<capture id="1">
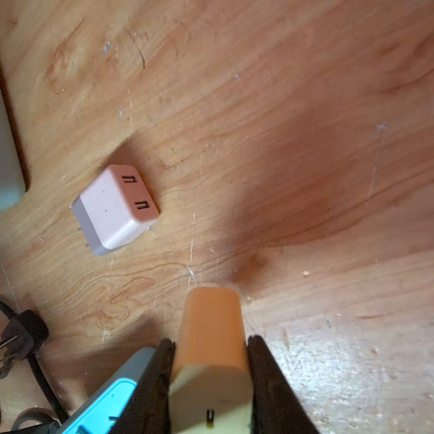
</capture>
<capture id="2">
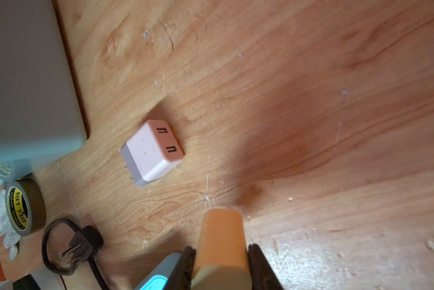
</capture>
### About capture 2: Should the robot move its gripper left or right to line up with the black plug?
left

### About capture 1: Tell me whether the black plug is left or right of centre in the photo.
left

